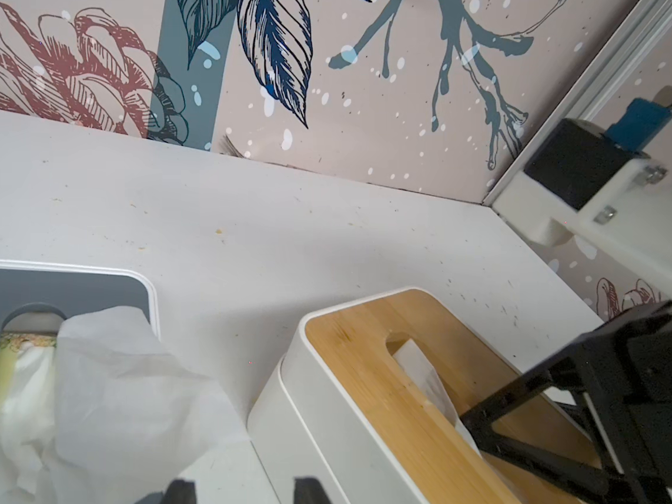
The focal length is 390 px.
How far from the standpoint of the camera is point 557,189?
0.186 m

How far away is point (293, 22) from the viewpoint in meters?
0.510

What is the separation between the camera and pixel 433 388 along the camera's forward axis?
212 mm

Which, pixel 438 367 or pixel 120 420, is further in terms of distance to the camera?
pixel 438 367

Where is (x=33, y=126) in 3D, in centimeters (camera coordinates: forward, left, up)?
(37.1, 32.4, 12.8)

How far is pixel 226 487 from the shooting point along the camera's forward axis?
22.1cm

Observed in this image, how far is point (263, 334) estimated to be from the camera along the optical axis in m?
0.321

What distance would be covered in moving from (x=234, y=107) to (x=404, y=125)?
0.951 ft

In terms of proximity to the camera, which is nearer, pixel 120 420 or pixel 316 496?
pixel 316 496

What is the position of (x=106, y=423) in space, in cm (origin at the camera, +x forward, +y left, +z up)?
(13.2, 8.6, -6.0)

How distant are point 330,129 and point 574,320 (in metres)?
0.414

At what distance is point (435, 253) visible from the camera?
572mm

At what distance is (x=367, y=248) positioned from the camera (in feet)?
1.647

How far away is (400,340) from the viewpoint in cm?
23.2

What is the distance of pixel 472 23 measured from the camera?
0.638 m

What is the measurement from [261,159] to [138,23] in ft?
0.755

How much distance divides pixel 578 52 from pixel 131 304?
81.3cm

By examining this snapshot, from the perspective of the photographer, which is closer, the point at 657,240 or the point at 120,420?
the point at 120,420

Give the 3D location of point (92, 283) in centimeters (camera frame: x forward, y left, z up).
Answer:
(20.2, 13.9, -1.7)

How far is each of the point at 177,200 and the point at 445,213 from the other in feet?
1.483

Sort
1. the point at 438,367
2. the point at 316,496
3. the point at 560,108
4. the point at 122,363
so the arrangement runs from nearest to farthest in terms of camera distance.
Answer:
the point at 316,496
the point at 122,363
the point at 438,367
the point at 560,108

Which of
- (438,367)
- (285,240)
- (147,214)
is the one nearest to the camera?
(438,367)

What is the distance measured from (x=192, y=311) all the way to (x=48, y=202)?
163 mm
